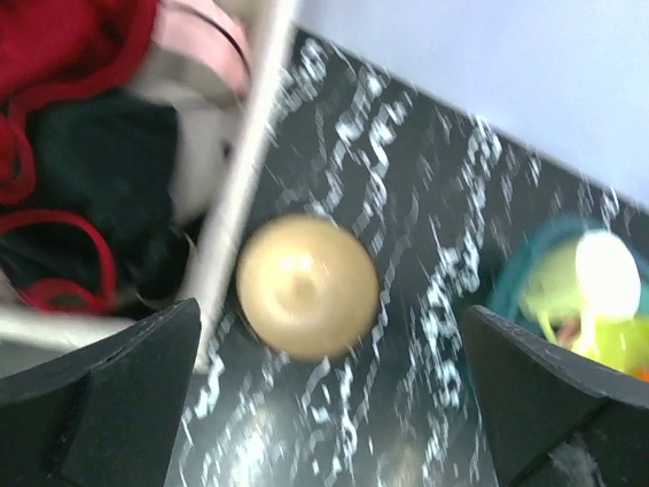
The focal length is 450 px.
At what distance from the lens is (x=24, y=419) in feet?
0.232

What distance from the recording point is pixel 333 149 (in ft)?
1.634

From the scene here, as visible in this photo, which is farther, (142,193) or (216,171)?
(216,171)

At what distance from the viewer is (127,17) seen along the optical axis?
296mm

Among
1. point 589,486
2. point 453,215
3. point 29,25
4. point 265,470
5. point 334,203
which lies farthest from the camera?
point 453,215

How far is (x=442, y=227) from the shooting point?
519mm

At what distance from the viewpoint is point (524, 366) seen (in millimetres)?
100

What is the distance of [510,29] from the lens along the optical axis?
434 mm

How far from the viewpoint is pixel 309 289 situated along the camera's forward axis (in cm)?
43.8

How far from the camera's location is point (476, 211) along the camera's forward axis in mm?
538

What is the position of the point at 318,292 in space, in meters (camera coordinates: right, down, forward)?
(-0.006, 0.048, 0.435)

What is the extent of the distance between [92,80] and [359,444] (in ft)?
1.253

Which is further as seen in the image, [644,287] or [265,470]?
[644,287]

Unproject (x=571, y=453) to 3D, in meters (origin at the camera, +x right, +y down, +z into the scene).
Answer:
(0.048, 0.041, 0.083)

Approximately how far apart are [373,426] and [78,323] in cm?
30.8

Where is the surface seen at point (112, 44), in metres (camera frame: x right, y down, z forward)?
(-0.137, -0.129, 0.295)

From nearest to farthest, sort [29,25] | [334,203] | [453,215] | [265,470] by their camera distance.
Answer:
[29,25]
[265,470]
[334,203]
[453,215]

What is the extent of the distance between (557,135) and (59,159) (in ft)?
1.770

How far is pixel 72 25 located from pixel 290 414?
0.353m

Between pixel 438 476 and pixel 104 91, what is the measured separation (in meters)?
0.456

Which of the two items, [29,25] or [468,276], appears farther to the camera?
[468,276]

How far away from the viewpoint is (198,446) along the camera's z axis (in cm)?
39.4

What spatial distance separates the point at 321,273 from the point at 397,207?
13.4 cm
